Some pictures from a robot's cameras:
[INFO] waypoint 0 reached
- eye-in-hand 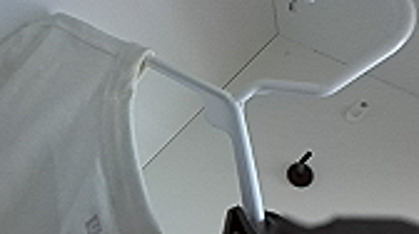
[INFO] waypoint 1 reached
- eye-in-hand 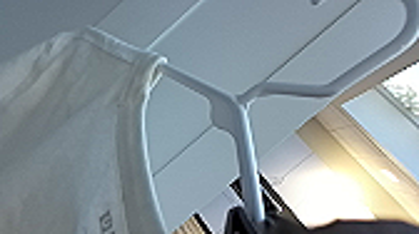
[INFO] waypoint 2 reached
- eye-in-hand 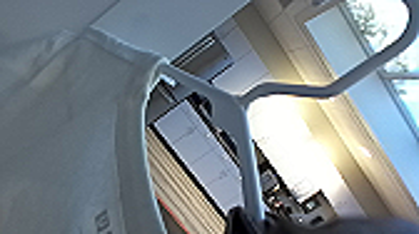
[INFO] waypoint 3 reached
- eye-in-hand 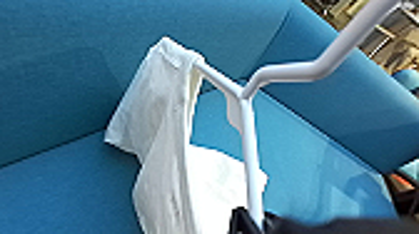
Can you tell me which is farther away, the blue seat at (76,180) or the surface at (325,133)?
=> the surface at (325,133)
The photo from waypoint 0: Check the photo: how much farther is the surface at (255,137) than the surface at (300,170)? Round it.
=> 2 in
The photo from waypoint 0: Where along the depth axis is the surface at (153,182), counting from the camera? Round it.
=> 15 in
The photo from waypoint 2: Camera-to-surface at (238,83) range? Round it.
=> 145 in
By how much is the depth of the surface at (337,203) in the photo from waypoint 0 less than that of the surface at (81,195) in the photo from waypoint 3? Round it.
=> 4 in
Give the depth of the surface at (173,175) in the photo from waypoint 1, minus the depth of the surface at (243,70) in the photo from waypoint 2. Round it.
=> -127 in
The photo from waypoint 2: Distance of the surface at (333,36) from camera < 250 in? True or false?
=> true
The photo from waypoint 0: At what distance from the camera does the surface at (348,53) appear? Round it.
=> 15 in
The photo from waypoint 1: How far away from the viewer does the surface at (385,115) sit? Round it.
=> 110 in
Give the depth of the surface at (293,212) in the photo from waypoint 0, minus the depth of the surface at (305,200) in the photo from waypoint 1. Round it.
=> -126 in
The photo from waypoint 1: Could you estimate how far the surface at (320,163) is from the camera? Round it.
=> 140 in
